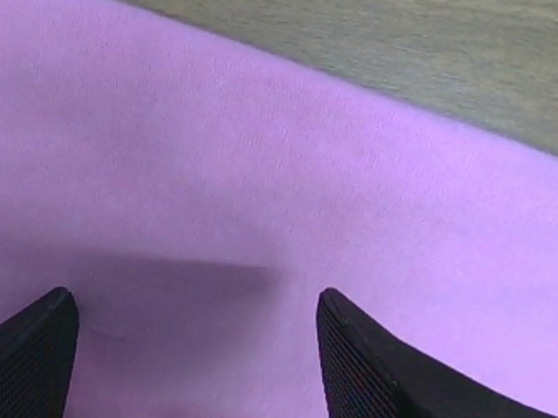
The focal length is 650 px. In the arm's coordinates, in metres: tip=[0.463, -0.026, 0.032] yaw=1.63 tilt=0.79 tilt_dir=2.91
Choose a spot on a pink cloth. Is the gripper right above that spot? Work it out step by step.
Pink cloth: pixel (0, 135)
Spot straight below the gripper: (181, 292)
Gap right in the picture: about -0.041 m
Gap up in the picture: about 0.038 m
Picture right, in the arm's axes = (cos(yaw), sin(yaw)) = (cos(1.63), sin(1.63)) = (-0.059, 0.998)
Picture up, in the arm's axes = (-sin(yaw), cos(yaw)) = (-0.998, -0.059)
Move = gap right * picture right + gap up * picture up = -0.041 * (-0.059, 0.998) + 0.038 * (-0.998, -0.059) = (-0.036, -0.043) m
Goal = tip + move = (0.463, -0.026) + (-0.036, -0.043) = (0.427, -0.069) m
Length of the move = sqrt((-0.036)^2 + (-0.043)^2) = 0.056 m
Lined up (within 0.02 m)? 0.056 >= 0.02, so no
